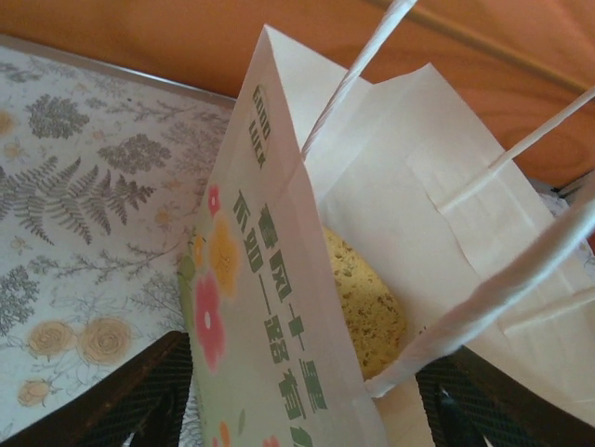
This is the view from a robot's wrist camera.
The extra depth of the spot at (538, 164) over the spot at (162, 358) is 25.9 inches.
